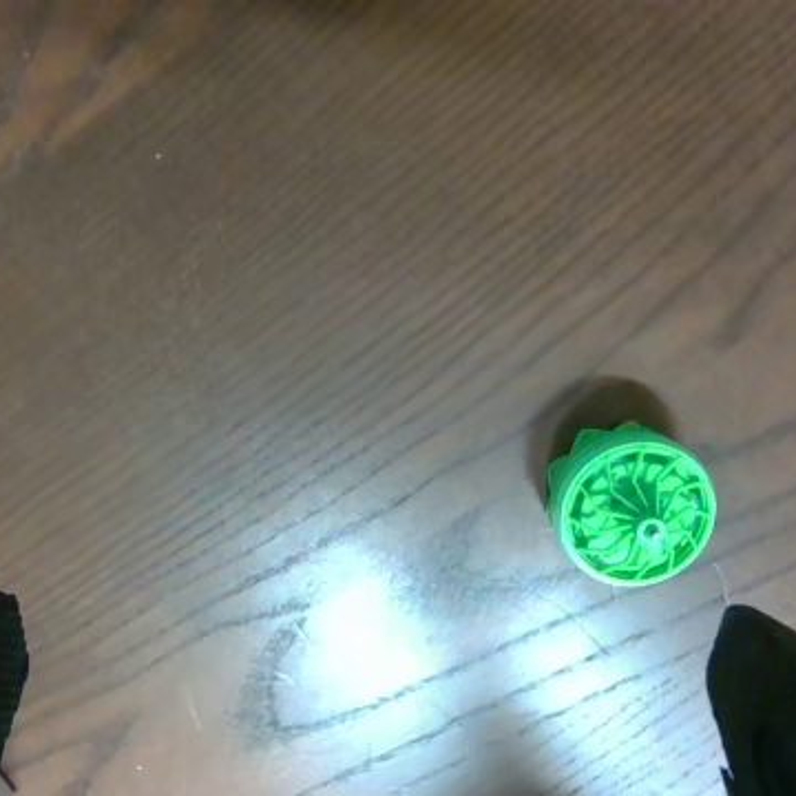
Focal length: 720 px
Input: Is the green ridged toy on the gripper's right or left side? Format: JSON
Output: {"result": "right"}
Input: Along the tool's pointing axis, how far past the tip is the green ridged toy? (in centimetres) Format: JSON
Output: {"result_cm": 12.4}
